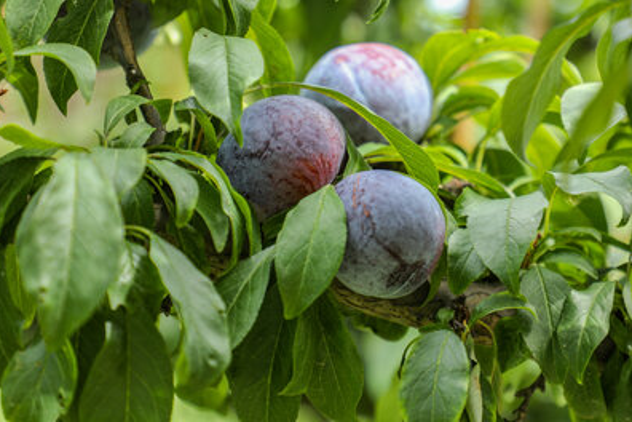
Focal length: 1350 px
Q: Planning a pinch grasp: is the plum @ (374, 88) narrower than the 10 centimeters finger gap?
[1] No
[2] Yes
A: 2
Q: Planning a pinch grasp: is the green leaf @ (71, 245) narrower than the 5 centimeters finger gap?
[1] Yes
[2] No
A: 1
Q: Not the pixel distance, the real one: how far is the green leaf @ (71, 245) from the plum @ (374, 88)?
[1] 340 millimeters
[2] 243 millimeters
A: 2
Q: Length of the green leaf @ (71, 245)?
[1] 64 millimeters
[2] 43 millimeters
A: 1
